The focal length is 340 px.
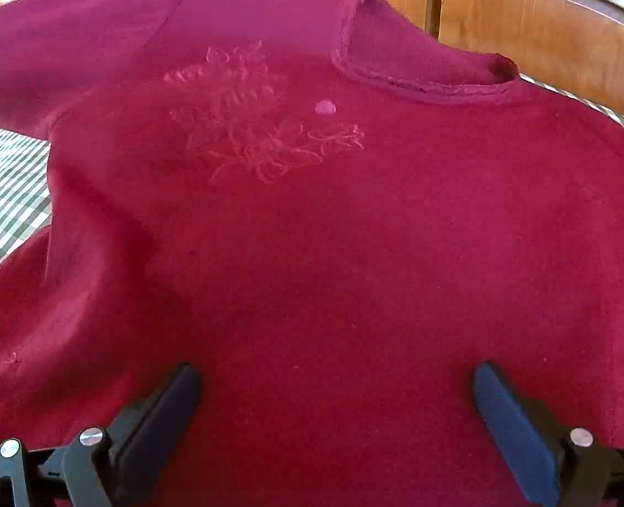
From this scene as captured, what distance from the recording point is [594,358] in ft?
0.276

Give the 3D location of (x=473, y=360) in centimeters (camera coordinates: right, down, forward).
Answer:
(4.9, 3.2, 9.1)

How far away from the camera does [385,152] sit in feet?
0.482

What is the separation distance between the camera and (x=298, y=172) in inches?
5.56

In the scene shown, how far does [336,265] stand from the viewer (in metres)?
0.112

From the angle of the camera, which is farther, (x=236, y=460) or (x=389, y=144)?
(x=389, y=144)

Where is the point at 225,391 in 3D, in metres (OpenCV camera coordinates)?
(-0.025, 0.038, 0.088)

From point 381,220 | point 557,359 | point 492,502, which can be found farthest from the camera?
point 381,220

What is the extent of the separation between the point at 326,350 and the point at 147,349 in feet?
0.186

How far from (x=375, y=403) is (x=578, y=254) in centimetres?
10.8

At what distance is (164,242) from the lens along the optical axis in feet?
0.395

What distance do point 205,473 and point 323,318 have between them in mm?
57

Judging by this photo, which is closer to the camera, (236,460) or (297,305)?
(236,460)

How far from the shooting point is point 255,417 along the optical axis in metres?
0.083

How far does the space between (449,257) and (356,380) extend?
5.7 cm

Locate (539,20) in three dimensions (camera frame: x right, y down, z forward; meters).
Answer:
(0.265, -0.289, 0.266)

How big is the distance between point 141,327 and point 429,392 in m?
0.091

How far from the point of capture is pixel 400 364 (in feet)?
0.301

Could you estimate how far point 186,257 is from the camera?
0.116 metres

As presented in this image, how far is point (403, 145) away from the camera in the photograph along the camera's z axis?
150mm

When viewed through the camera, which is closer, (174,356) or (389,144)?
(174,356)

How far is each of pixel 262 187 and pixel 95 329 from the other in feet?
0.276

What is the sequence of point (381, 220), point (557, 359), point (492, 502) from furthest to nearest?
point (381, 220) → point (557, 359) → point (492, 502)
